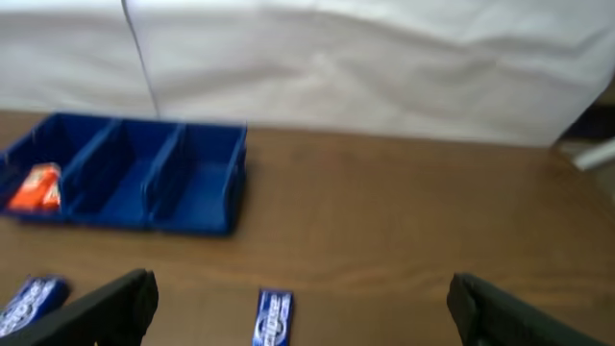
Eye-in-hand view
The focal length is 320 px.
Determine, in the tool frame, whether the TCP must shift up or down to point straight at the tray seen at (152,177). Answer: Down.
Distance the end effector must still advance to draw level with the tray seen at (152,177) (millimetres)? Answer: 256 mm.
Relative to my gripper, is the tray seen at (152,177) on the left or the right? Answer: Left.
